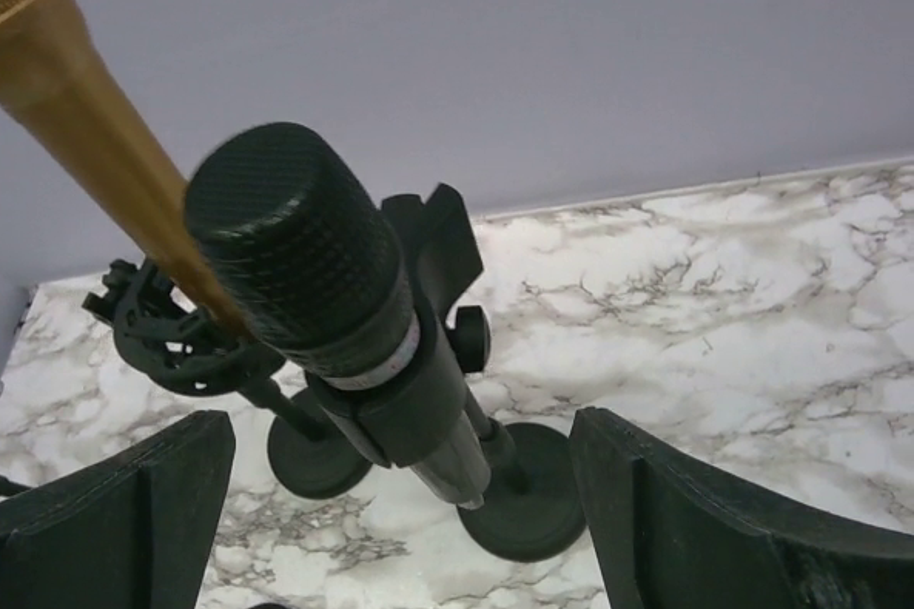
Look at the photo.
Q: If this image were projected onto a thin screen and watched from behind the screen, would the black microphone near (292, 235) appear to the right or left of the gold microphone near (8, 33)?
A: Left.
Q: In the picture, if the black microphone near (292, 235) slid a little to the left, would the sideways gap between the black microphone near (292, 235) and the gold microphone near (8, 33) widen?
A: No.
